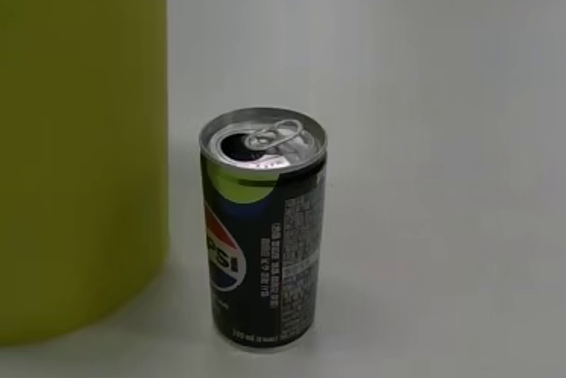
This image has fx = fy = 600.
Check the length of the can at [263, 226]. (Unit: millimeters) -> Probably 111 millimeters.
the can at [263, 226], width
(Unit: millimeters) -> Close to 50 millimeters.
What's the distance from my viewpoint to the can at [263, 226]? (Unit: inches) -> I'd say 9.4 inches.
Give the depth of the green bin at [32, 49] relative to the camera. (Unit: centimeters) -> Approximately 20.6 centimeters.
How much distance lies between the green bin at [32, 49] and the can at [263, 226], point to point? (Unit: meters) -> About 0.106 meters.
